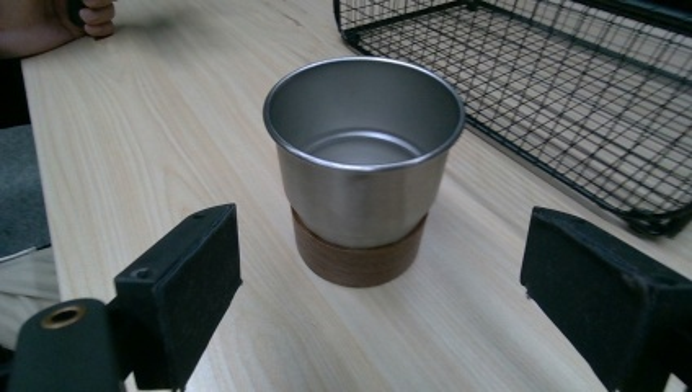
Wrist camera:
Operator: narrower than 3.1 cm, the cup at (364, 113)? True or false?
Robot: false
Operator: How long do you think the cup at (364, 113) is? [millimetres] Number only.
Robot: 106
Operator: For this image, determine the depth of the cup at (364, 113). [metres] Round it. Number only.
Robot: 0.18
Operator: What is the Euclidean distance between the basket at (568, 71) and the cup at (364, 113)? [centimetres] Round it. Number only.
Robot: 26
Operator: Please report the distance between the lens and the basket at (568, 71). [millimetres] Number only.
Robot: 330
